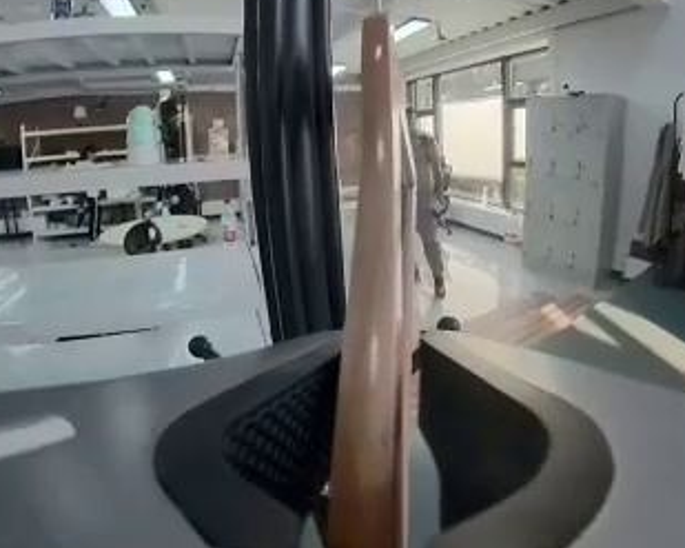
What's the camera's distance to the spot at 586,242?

256.8 centimetres

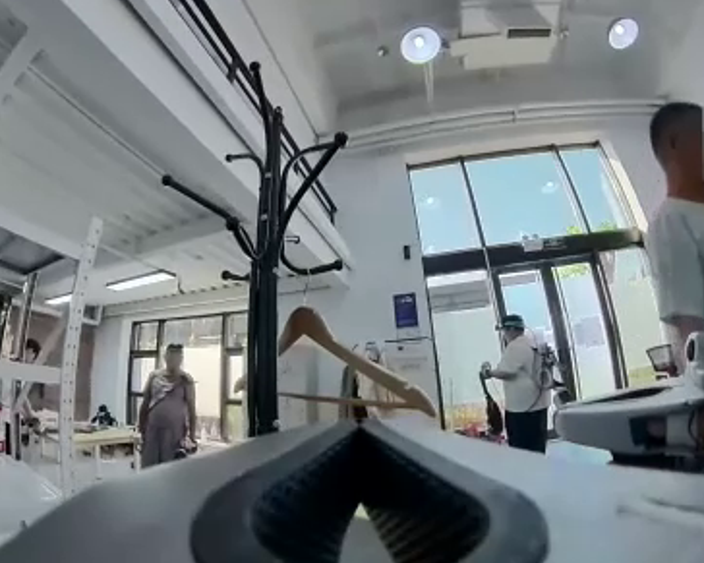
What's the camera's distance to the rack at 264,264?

47.9 centimetres

